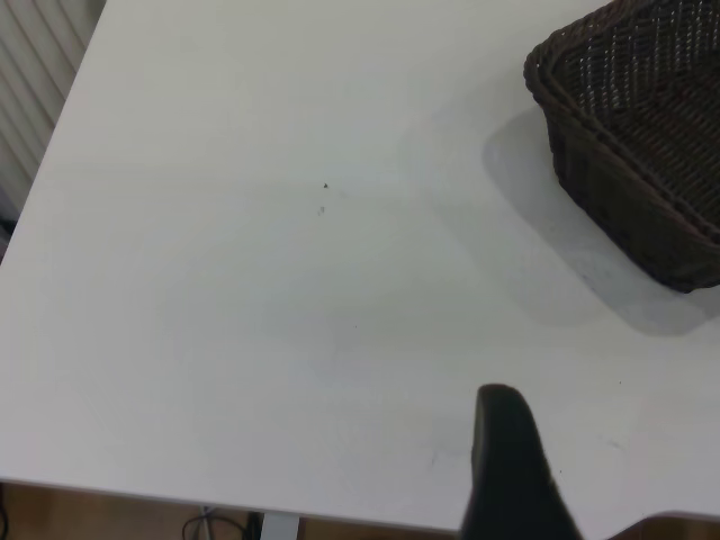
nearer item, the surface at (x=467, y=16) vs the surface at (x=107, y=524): The surface at (x=467, y=16)
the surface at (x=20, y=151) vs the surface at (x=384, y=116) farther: The surface at (x=20, y=151)
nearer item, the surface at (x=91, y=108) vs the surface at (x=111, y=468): The surface at (x=111, y=468)
